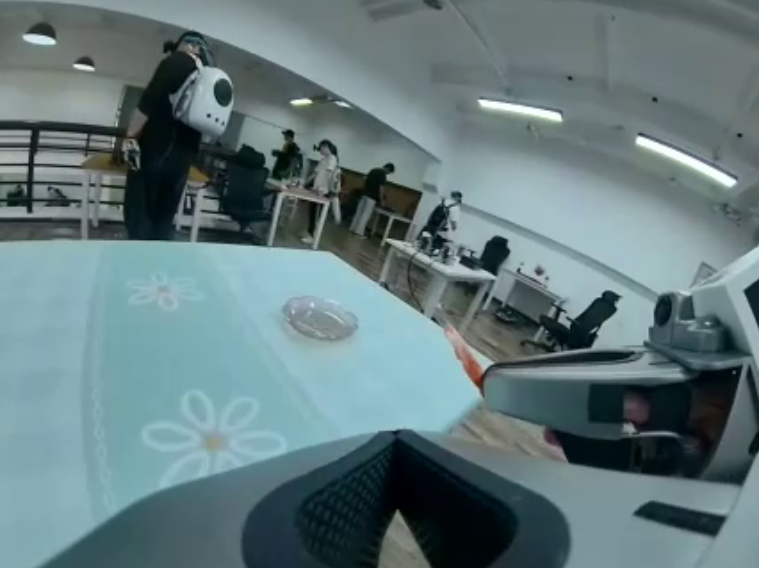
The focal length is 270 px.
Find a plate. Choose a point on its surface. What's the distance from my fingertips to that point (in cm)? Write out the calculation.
Where the fingertips would meet: pixel (405, 429), depth ~ 11.0 cm
Plate: pixel (321, 319), depth ~ 55.5 cm
Forward = object depth - fingertip depth = 55.5 - 11.0 = 44.5 cm
Right of the fingertips ~ -14.5 cm
Down from the fingertips ~ -2.5 cm
Total distance = sqrt(forward**2 + right**2 + down**2) = sqrt(44.5**2 + (-14.5)**2 + (-2.5)**2) = 46.9 cm
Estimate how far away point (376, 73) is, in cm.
312.4
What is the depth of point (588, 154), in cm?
323.4
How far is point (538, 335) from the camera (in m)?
3.355
